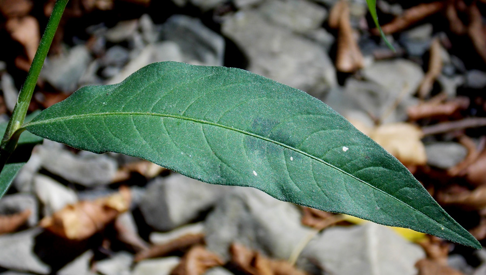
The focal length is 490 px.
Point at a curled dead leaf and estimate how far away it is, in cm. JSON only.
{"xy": [87, 215], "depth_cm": 15.2}
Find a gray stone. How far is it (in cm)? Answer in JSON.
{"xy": [281, 53], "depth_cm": 18.5}
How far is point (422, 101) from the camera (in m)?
0.187
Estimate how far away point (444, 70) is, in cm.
19.2
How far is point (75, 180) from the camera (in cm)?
16.5
